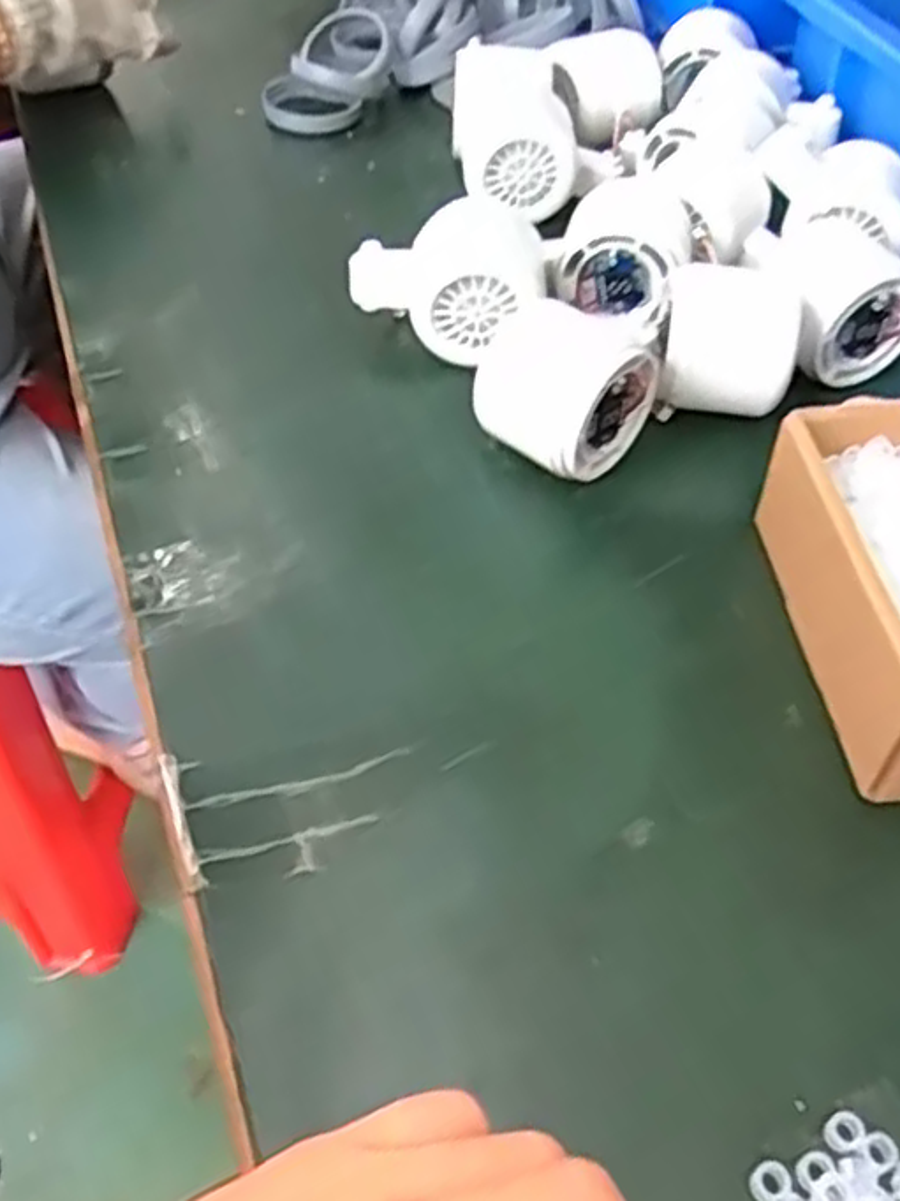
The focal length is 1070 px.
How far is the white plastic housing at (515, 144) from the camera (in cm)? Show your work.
Endpoints: (529, 48), (529, 221)
True span ≈ 9.3 cm
Span in the image = 221 − 48 = 173 px
Distance from the camera = focal length × true span / span in the image = 1070 × 9.3 / 173 = 57.5 cm
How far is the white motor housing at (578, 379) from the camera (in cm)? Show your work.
Endpoints: (490, 341), (643, 428)
True span ≈ 7.0 cm
Span in the image = √((643 − 490)² + (428 − 341)²) = 176 px
Distance from the camera = focal length × true span / span in the image = 1070 × 7.0 / 176 = 42.6 cm
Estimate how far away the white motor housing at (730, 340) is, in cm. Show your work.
Endpoints: (730, 265), (730, 415)
True span ≈ 6.3 cm
Span in the image = 415 − 265 = 150 px
Distance from the camera = focal length × true span / span in the image = 1070 × 6.3 / 150 = 44.9 cm
